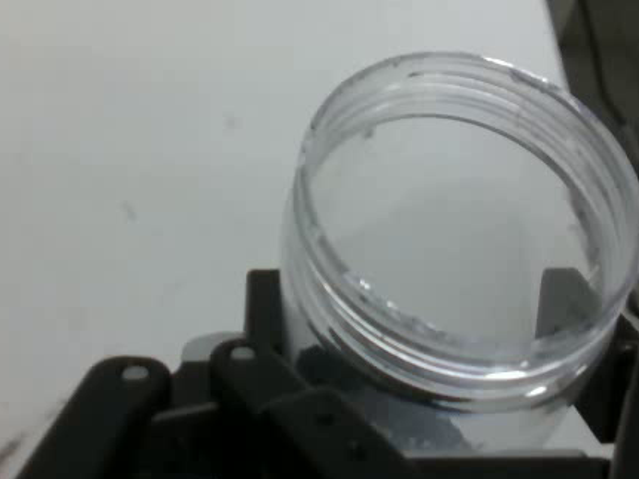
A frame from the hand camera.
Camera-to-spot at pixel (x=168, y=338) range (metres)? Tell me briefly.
Approximately 0.347 m.
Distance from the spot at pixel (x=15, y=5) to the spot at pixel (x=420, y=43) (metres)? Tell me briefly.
Just about 0.208 m.
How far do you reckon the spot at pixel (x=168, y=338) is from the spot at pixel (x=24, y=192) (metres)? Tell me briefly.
0.096 m
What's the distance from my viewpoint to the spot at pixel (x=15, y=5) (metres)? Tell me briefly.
About 0.447 m.
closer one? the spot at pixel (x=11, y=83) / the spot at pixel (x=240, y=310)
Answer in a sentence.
The spot at pixel (x=240, y=310) is closer.
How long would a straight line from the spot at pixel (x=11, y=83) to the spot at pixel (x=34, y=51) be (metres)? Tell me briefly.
Straight line: 0.024 m.
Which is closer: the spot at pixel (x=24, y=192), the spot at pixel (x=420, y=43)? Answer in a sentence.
The spot at pixel (x=24, y=192) is closest.
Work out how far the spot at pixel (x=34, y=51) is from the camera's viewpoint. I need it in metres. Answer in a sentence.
The camera is 0.430 m from the spot at pixel (x=34, y=51).
